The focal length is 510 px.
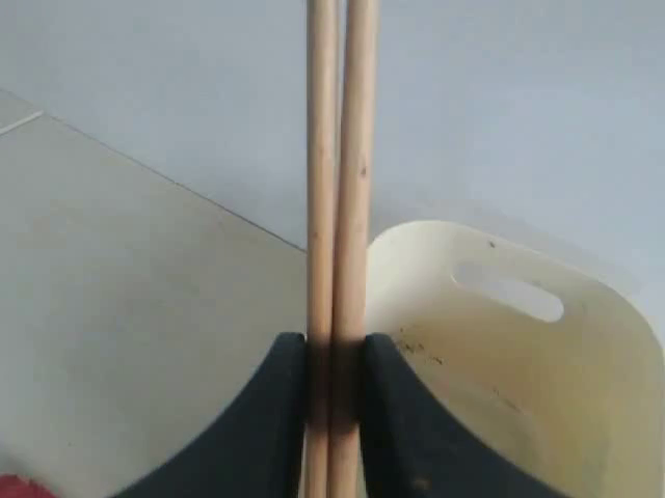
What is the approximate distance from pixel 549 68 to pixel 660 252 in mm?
134

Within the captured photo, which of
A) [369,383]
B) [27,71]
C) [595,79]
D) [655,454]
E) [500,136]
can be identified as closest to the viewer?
[369,383]

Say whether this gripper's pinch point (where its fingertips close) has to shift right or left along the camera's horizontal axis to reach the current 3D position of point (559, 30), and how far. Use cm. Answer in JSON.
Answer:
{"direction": "right", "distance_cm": 12.1}

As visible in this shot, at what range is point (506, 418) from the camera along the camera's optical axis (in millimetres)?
404

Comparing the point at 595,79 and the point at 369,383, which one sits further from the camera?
the point at 595,79

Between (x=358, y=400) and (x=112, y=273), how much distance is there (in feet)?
1.427

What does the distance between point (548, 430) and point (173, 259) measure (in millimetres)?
358

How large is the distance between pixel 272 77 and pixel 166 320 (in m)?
0.228

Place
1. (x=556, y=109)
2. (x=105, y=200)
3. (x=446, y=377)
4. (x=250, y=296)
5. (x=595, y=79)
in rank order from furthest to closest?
(x=105, y=200) > (x=250, y=296) > (x=446, y=377) > (x=556, y=109) > (x=595, y=79)

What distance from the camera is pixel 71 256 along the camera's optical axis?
49.9 centimetres

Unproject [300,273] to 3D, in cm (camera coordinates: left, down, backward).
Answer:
(2.9, 4.4, -49.9)

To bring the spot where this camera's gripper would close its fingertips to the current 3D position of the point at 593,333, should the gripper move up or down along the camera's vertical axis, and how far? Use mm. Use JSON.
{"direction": "down", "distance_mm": 36}

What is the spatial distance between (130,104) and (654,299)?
505 millimetres

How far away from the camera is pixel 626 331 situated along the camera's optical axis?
31.2 centimetres

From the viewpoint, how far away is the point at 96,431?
0.379 meters

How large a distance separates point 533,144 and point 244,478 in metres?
0.303

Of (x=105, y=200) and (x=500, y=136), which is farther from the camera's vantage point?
(x=105, y=200)

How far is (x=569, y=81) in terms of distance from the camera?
0.938ft

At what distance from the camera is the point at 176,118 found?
1.698ft

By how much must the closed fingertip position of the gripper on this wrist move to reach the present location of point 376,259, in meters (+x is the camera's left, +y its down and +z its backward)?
(-0.032, -0.011, -0.222)

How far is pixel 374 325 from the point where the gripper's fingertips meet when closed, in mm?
279

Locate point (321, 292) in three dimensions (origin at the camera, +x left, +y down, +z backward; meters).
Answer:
(0.002, 0.013, -0.104)

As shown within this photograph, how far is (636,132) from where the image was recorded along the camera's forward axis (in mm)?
282

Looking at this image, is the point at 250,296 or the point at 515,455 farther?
the point at 250,296

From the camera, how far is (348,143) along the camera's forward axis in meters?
0.093

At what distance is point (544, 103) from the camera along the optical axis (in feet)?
0.988

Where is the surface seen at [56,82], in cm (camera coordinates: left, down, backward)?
(32.1, -17.2, -60.6)
